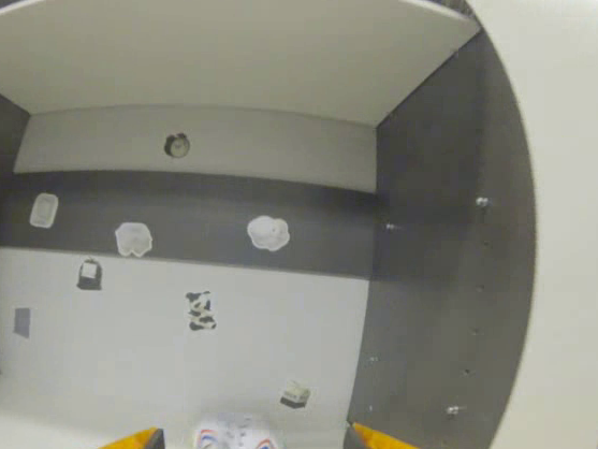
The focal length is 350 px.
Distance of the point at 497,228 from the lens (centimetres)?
Roughly 18.7 centimetres from the viewpoint.
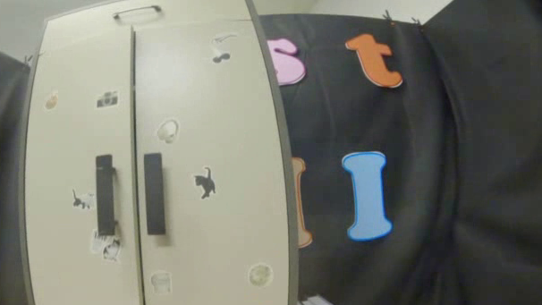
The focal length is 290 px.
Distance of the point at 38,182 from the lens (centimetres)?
Roughly 40.8 centimetres from the viewpoint.
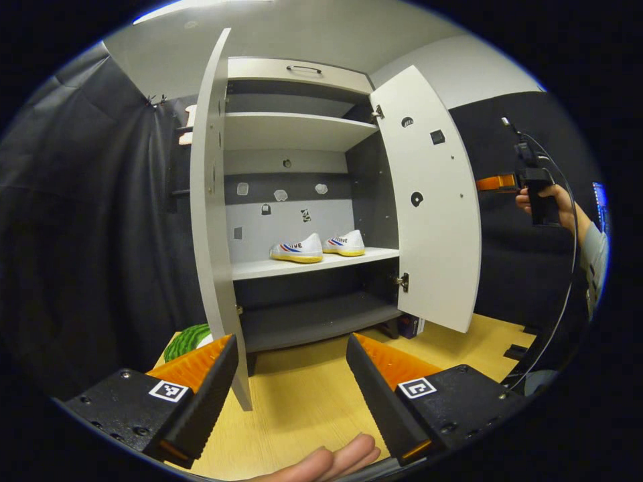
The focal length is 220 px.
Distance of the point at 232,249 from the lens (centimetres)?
Roughly 65.6 centimetres from the viewpoint.
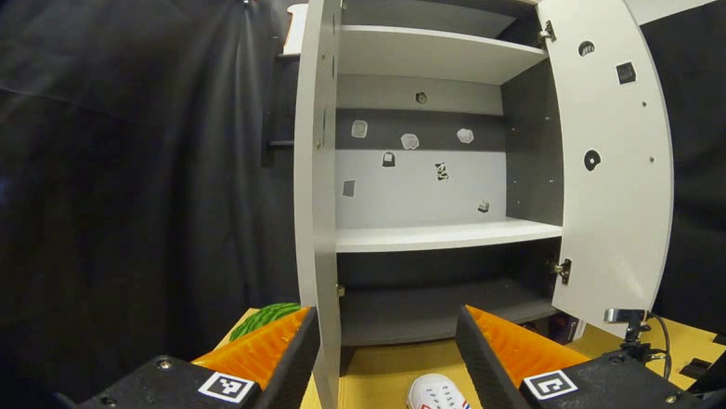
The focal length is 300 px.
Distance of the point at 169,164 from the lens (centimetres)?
Roughly 62.3 centimetres from the viewpoint.
